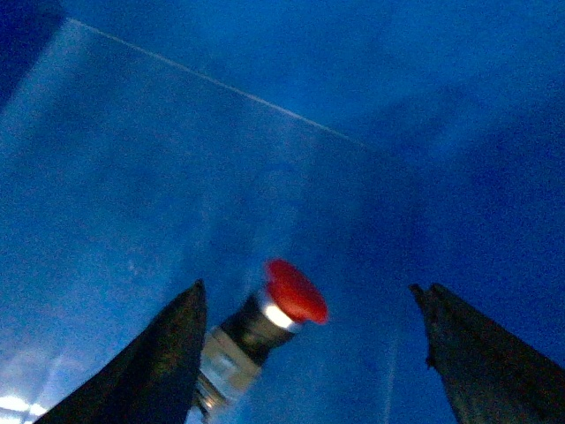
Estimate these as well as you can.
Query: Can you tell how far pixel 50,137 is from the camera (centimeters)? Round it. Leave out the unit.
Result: 21
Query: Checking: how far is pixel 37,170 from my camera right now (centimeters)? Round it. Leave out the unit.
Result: 21
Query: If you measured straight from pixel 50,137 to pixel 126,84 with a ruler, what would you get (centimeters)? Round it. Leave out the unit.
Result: 6
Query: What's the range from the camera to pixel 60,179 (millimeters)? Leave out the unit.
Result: 208
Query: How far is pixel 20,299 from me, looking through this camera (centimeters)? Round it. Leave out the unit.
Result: 18
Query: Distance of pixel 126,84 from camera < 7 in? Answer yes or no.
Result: no
